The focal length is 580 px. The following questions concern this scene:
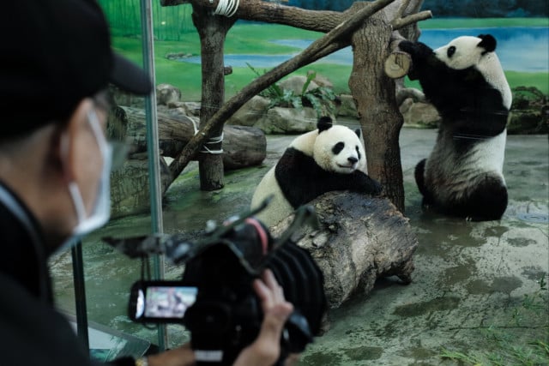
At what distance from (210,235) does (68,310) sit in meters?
1.86

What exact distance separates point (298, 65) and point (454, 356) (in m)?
1.68

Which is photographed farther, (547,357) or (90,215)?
(547,357)

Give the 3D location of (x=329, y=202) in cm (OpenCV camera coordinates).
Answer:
(31, 11, 329)

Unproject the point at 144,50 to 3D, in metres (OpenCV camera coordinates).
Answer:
(-0.53, -0.54, 2.39)

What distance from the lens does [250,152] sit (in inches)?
131

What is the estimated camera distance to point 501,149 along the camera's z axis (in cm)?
350

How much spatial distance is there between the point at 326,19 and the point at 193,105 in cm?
86

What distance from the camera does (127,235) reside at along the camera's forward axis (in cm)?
236

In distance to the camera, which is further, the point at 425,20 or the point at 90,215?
the point at 425,20

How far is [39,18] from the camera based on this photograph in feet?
1.76

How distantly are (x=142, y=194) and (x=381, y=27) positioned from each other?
1616 millimetres

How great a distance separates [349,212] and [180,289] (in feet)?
8.04

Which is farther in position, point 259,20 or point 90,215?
point 259,20

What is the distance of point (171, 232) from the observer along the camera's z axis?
10.9 ft

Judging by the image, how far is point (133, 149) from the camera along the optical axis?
7.54 ft

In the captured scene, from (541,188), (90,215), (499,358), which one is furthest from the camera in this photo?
(541,188)

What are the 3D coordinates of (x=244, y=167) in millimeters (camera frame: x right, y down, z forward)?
(-175, -89, 3350)

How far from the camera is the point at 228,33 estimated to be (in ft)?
10.3

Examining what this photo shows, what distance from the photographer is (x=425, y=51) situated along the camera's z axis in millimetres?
3275

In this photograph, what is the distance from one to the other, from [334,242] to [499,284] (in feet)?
3.53

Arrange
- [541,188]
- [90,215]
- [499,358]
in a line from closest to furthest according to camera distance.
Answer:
[90,215]
[499,358]
[541,188]

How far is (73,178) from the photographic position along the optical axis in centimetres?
61
